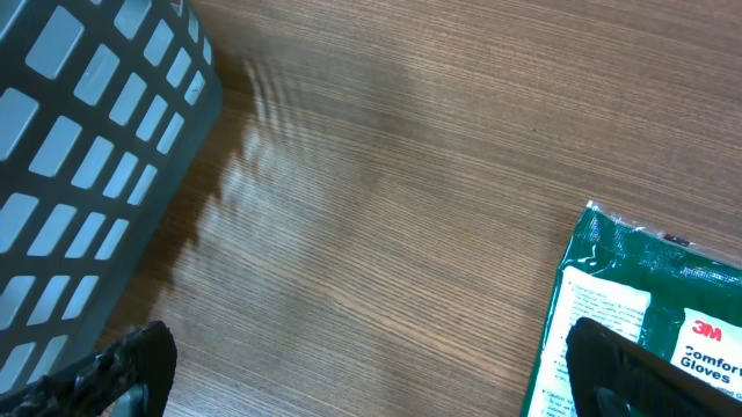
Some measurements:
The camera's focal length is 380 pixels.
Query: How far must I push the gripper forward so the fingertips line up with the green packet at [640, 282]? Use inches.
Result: 4.7 in
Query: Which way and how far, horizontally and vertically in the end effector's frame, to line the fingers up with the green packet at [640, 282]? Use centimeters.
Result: 16.9 cm right, 7.2 cm down
